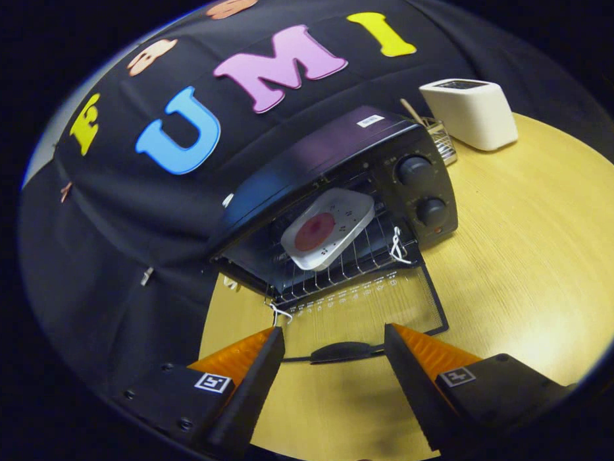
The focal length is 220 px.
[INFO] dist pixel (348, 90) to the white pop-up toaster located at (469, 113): 455 mm.
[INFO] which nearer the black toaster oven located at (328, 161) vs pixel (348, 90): The black toaster oven located at (328, 161).
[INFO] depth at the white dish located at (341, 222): 315 mm.
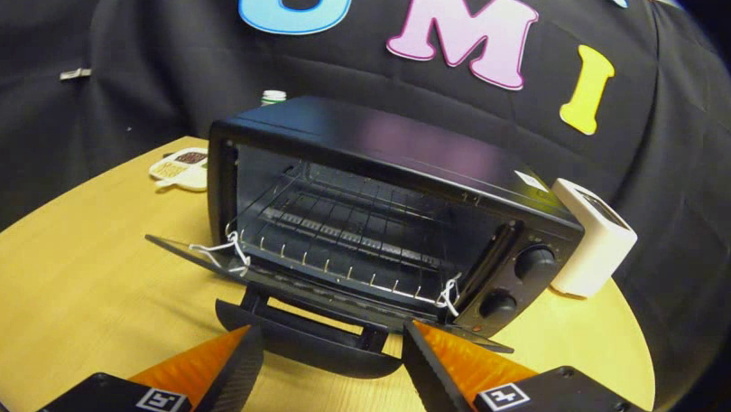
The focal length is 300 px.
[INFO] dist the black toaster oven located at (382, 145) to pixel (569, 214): 187 mm.
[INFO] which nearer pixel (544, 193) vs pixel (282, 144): Pixel (282, 144).
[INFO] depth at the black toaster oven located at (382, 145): 245 mm.
